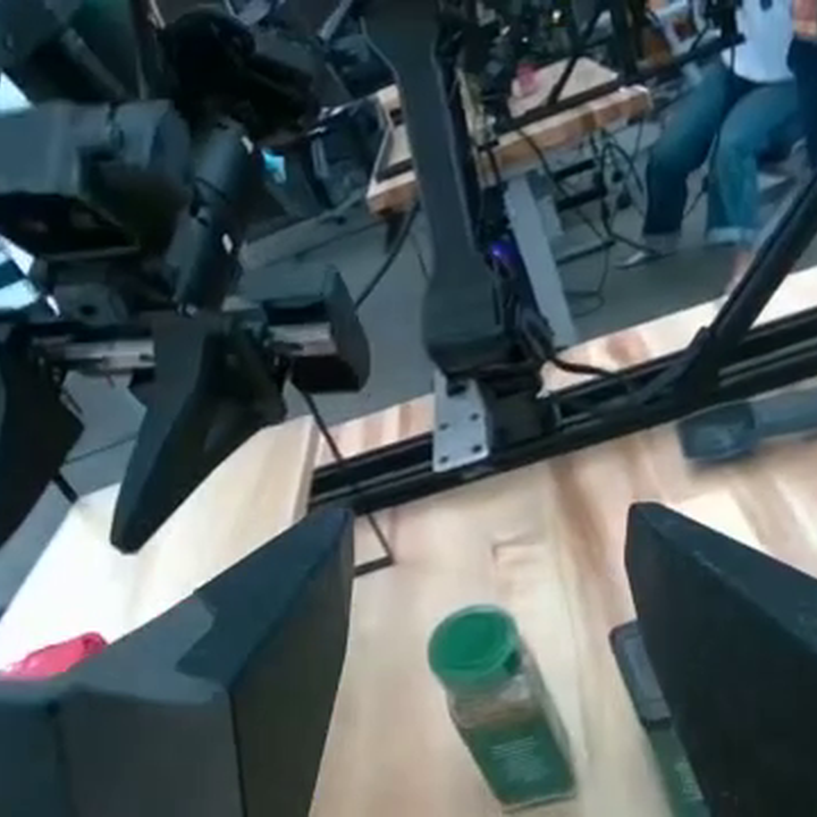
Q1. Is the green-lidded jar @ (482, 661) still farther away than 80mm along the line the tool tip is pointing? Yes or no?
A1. yes

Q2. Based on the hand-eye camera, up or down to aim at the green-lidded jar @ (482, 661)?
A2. down

